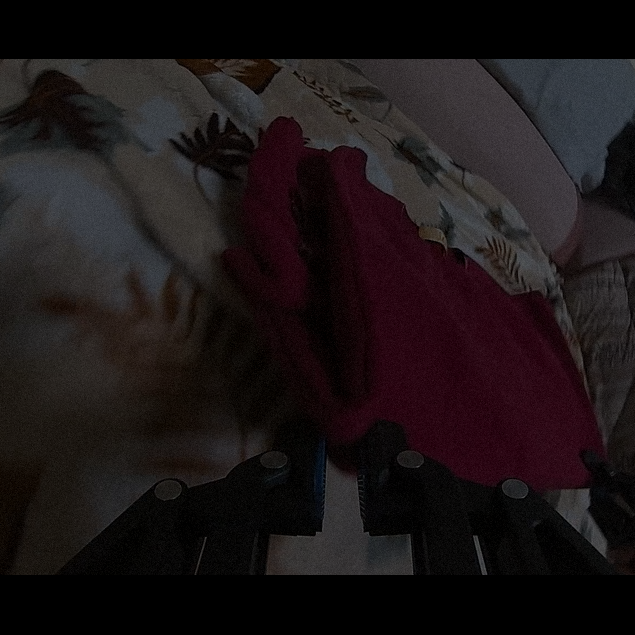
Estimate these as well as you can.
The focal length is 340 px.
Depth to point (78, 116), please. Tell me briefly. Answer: Approximately 142 millimetres.
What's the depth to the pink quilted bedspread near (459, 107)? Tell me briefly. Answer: 464 millimetres.
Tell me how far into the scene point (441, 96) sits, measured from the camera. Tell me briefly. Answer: Point (441, 96) sits about 450 millimetres away.
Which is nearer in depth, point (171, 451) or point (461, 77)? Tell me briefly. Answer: Closer: point (171, 451)
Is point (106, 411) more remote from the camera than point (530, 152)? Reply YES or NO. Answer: NO
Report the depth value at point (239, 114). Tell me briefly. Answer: Approximately 247 millimetres.
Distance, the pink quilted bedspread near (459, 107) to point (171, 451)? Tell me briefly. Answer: Close to 610 millimetres.
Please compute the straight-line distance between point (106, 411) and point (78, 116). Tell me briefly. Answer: Just about 173 millimetres.
